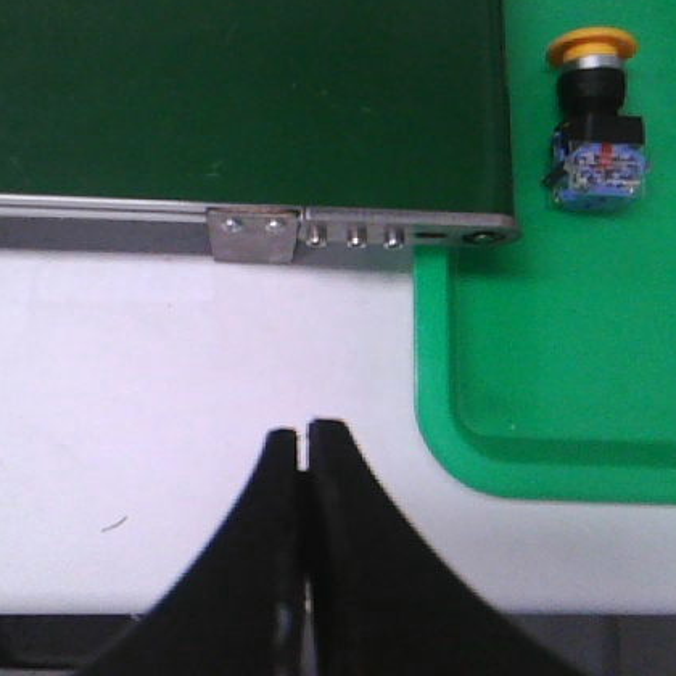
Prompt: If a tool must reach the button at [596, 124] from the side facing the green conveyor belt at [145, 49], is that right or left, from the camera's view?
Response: left

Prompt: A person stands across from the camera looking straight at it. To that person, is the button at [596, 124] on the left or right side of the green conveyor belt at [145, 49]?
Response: left

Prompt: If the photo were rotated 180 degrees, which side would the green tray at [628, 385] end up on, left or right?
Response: left

